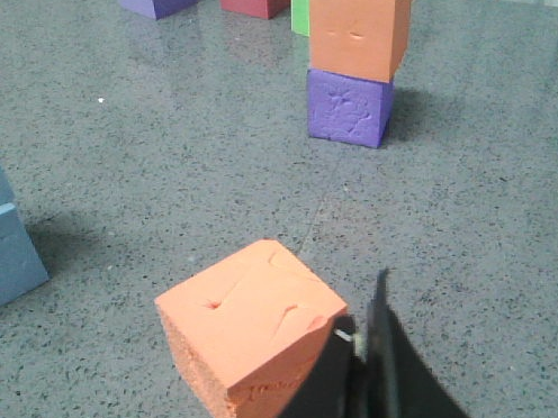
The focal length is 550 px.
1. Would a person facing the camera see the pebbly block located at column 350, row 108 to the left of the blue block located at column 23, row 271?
yes
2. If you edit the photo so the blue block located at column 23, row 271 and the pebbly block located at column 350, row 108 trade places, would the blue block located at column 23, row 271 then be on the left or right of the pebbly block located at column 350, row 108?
right
